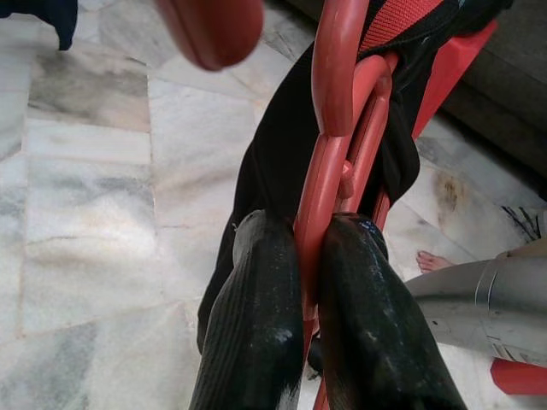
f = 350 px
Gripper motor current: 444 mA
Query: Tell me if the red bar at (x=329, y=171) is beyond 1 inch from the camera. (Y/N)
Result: Y
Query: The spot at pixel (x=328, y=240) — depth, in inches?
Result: 3.0 inches
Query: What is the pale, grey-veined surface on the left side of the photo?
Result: It is a floor of marble tiles.
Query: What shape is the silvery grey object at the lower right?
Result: It is shaped like a cylinder.
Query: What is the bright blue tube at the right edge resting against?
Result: The tube at the right edge is silvery grey, not bright blue.
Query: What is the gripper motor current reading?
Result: The gripper motor current is 444 mA.
